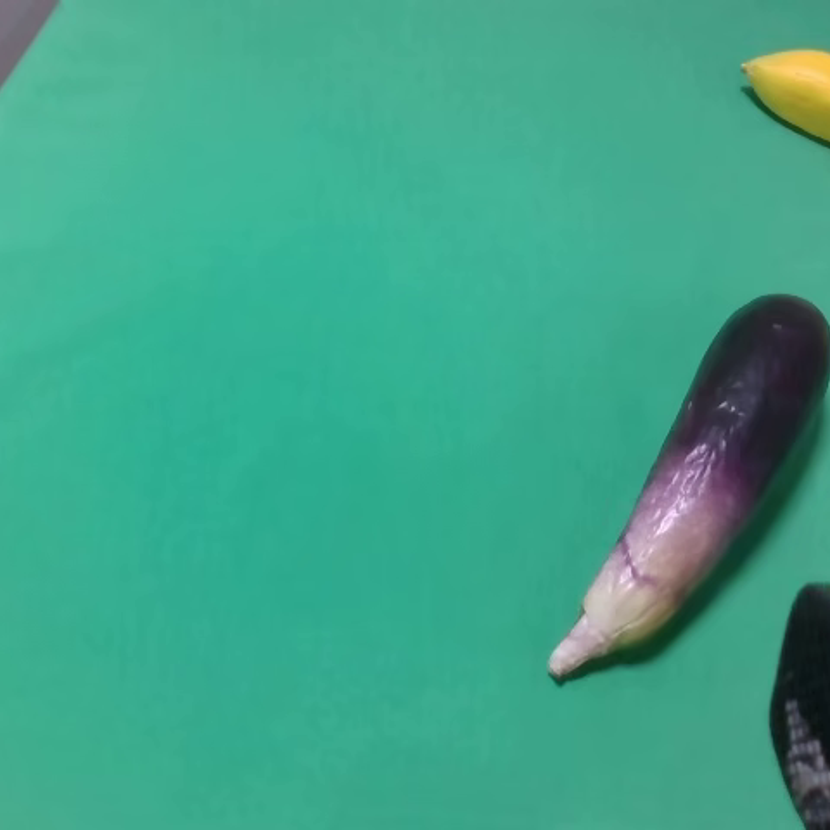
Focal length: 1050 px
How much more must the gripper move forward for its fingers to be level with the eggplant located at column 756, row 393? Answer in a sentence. The gripper's remaining advance to be level with the eggplant located at column 756, row 393 is 23.0 cm.
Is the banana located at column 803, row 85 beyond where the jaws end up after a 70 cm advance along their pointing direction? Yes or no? no
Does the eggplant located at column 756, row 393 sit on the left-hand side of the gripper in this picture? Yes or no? no
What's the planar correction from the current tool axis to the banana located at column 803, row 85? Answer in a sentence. To line the gripper up with the banana located at column 803, row 85, it should move 21.9 cm to the right and 2.9 cm up.
